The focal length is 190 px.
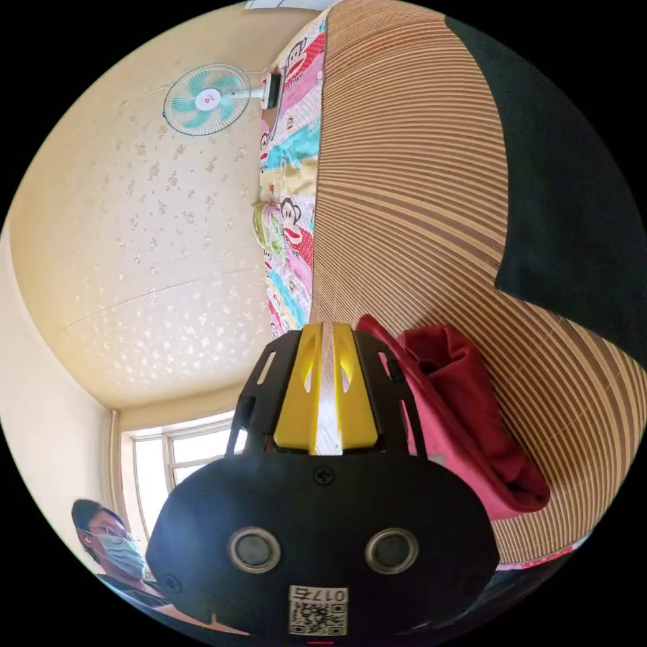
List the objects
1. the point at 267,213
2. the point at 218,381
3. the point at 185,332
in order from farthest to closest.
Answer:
the point at 218,381
the point at 185,332
the point at 267,213

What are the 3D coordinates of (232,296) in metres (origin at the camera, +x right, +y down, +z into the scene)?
(-0.649, -0.228, 1.285)

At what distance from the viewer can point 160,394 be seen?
1.611 metres

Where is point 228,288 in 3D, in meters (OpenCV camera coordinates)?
(-0.649, -0.277, 1.226)

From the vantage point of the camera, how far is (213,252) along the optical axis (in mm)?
1005

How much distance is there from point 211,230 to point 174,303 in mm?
600

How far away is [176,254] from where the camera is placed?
2.950 feet

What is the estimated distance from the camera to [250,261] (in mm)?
1152

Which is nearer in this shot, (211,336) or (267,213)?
(267,213)

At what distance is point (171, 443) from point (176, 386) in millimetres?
777

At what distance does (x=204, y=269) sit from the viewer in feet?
3.459

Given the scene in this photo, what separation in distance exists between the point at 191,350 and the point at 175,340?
6.97 inches

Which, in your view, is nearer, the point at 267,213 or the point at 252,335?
the point at 267,213

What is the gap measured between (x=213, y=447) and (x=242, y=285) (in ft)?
5.965

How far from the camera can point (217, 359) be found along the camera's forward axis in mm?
1654

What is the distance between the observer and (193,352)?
58.27 inches

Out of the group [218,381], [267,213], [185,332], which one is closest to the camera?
[267,213]

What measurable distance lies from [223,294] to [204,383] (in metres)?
1.157

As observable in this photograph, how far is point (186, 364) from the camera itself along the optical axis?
1.523 metres

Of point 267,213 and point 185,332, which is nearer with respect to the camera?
point 267,213

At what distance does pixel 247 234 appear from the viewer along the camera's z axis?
1019 mm

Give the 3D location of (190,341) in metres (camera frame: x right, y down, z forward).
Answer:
(-1.115, 0.115, 1.387)

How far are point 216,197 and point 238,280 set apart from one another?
57.5cm
